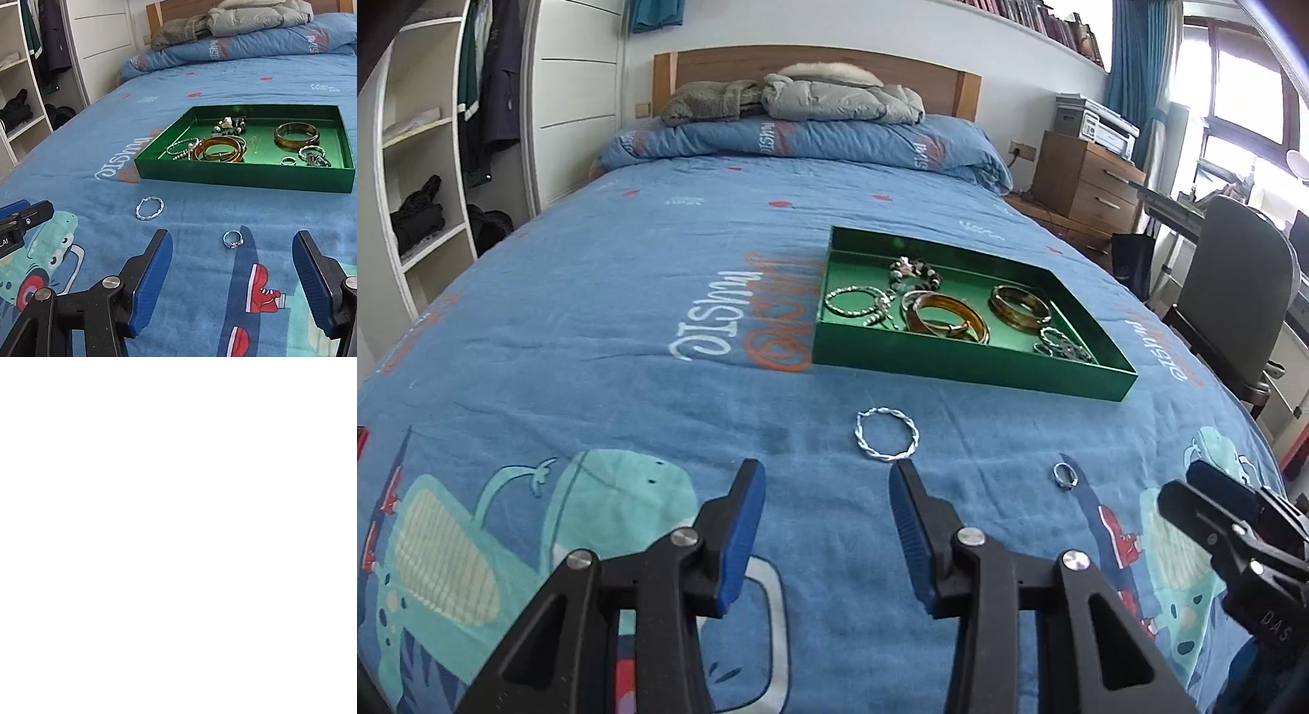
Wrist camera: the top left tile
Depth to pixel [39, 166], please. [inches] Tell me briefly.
Along the camera's viewing axis, pixel [39, 166] is 23.9 in out.
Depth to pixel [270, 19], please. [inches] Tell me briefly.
Along the camera's viewing axis, pixel [270, 19] is 41.4 in out.
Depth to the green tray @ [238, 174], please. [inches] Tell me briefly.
Along the camera's viewing axis, the green tray @ [238, 174] is 11.6 in out.
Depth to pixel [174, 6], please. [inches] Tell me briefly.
Along the camera's viewing axis, pixel [174, 6] is 62.7 in out.
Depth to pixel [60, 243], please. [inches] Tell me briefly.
Along the camera's viewing axis, pixel [60, 243] is 12.4 in out.
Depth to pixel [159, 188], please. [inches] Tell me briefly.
Along the camera's viewing axis, pixel [159, 188] is 13.7 in out.
